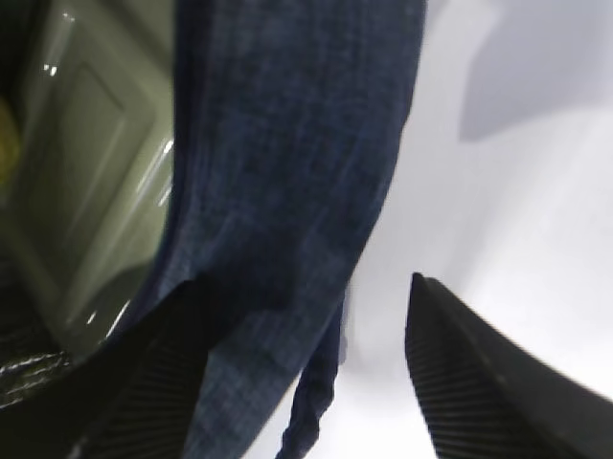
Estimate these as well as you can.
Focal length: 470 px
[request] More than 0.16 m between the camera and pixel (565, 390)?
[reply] No
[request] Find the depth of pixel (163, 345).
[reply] 8.9 cm
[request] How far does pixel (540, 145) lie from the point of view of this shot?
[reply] 16.3 cm
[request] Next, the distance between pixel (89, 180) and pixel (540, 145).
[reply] 16.0 cm
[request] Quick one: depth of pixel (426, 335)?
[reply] 10.4 cm
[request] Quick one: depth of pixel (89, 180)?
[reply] 17.2 cm
